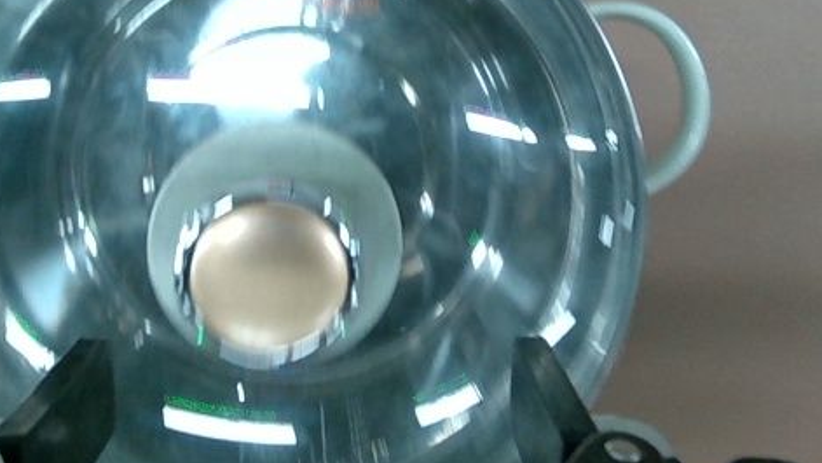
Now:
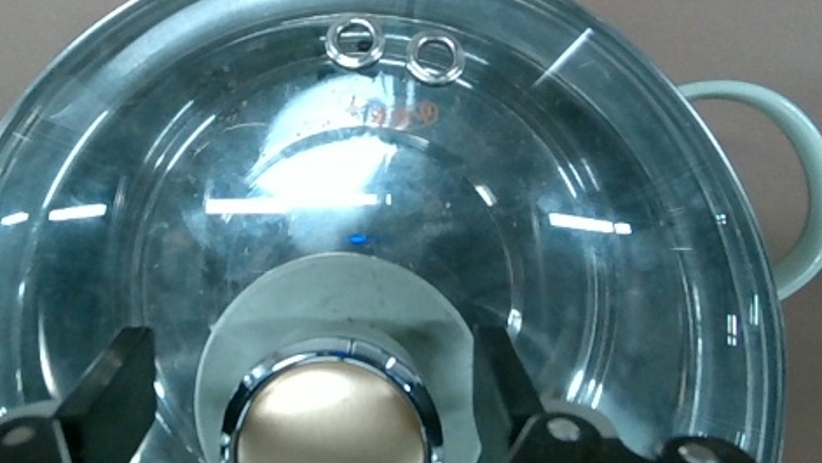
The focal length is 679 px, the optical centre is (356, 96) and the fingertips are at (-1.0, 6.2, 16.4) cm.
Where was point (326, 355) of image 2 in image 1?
[271, 197]
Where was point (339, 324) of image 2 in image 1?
[282, 175]
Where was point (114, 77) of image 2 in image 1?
out of view
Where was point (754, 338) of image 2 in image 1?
[624, 231]
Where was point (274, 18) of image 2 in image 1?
out of view
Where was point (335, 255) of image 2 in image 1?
[279, 124]
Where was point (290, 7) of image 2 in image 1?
out of view
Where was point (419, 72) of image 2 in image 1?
out of view
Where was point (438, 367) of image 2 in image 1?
[364, 218]
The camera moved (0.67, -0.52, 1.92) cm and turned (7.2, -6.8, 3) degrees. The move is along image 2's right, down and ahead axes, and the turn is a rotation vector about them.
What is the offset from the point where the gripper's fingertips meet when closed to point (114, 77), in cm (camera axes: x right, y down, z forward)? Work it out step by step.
Match in image 1: out of view, so can't triangulate
Estimated depth ≈ 20.1 cm
Right of the camera = (x − centre x) × depth ÷ focal length = (114 − 356) × 20.1 ÷ 679 = -7.2 cm
Down from the camera = (y − centre y) × depth ÷ focal length = (77 − 96) × 20.1 ÷ 679 = -0.6 cm
Offset = (right, down, depth) − fingertips = (-7.2, -0.6, 20.1) − (-1.0, 6.2, 16.4) = (-6.2, -6.8, 3.7) cm
Would closing now pinch that exact spot? no
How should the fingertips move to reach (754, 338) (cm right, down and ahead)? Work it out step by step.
Match in image 1: (624, 231)
Lens distortion: small, but the point shifts too little to triangulate reliably
Estimated depth ≈ 18.7 cm
Right of the camera = (x − centre x) × depth ÷ focal length = (754 − 356) × 18.7 ÷ 679 = 11.0 cm
Down from the camera = (y − centre y) × depth ÷ focal length = (338 − 96) × 18.7 ÷ 679 = 6.7 cm
Offset = (right, down, depth) − fingertips = (11.0, 6.7, 18.7) − (-1.0, 6.2, 16.4) = (12.0, 0.5, 2.3) cm
Would closing now pinch that exact spot? no
